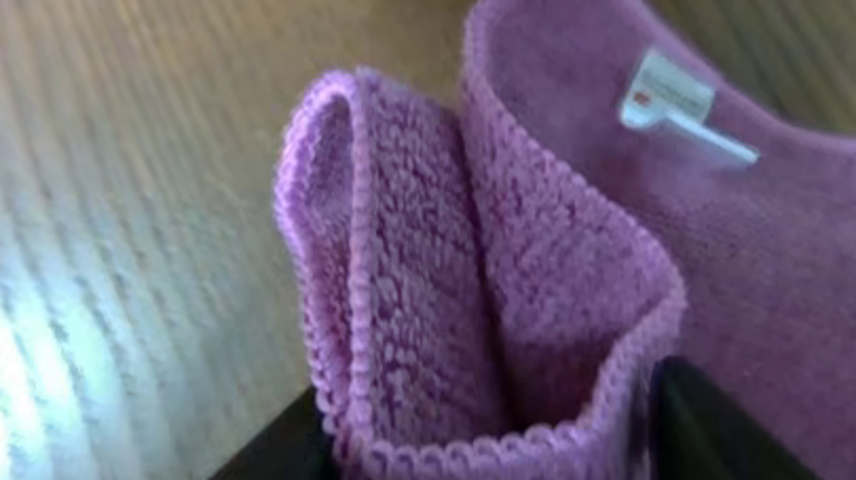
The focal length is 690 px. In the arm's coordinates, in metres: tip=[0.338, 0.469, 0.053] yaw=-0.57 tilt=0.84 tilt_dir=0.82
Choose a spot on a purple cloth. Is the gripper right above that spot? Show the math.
Purple cloth: pixel (537, 248)
Where the gripper would land: (499, 415)
Gap right in the picture ~ 0.005 m
Gap up in the picture ~ 0.023 m
Picture right, in the arm's axes = (cos(yaw), sin(yaw)) = (cos(-0.57), sin(-0.57)) = (0.842, -0.540)
Picture up, in the arm's axes = (-sin(yaw), cos(yaw)) = (0.540, 0.842)
Move = gap right * picture right + gap up * picture up = 0.005 * (0.842, -0.540) + 0.023 * (0.540, 0.842) = (0.017, 0.017) m
Goal = tip + move = (0.338, 0.469) + (0.017, 0.017) = (0.355, 0.486) m
Distance to move = sqrt(0.017**2 + 0.017**2) = 0.024 m
Lined up (within 0.02 m)? 0.024 >= 0.02, so no
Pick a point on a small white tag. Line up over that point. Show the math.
Small white tag: pixel (645, 104)
Where the gripper would land: (499, 415)
Gap right in the picture ~ 0.038 m
Gap up in the picture ~ 0.067 m
Picture right, in the arm's axes = (cos(yaw), sin(yaw)) = (cos(-0.57), sin(-0.57)) = (0.842, -0.540)
Picture up, in the arm's axes = (-sin(yaw), cos(yaw)) = (0.540, 0.842)
Move = gap right * picture right + gap up * picture up = 0.038 * (0.842, -0.540) + 0.067 * (0.540, 0.842) = (0.068, 0.036) m
Goal = tip + move = (0.338, 0.469) + (0.068, 0.036) = (0.406, 0.505) m
Distance to move = sqrt(0.068**2 + 0.036**2) = 0.077 m
Already lined up (within 0.02 m)? 0.077 >= 0.02, so no
